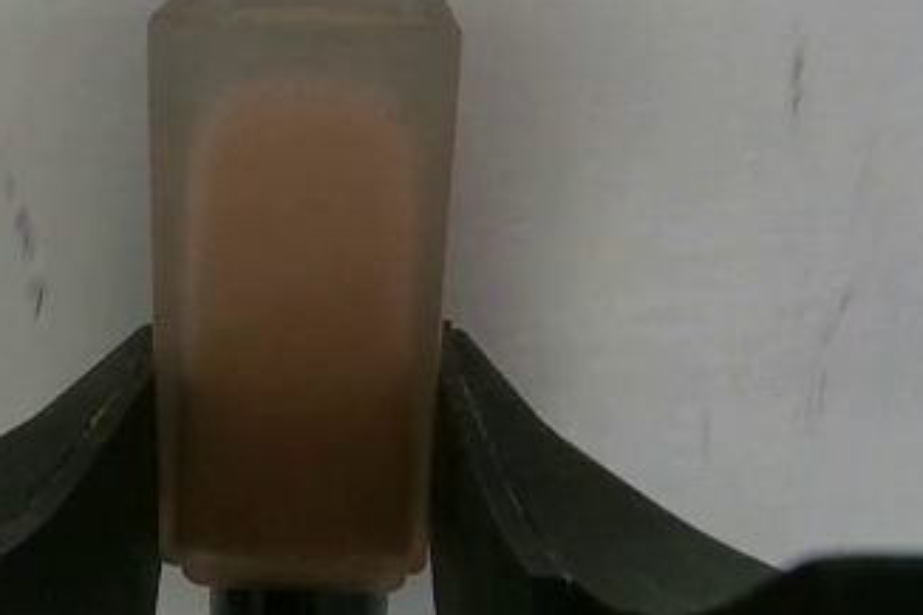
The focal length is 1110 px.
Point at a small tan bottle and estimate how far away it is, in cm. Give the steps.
Pixel: (295, 245)
Opposite edges: (155, 363), (438, 379)
Span in pixels = √((438 − 155)² + (379 − 363)²) = 283 px
Real span ≈ 3.1 cm
Distance = focal length × real span ÷ span in pixels = 1110 × 3.1 ÷ 283 = 12.2 cm
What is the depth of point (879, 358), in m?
0.155
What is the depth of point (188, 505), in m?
0.124
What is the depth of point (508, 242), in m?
0.151
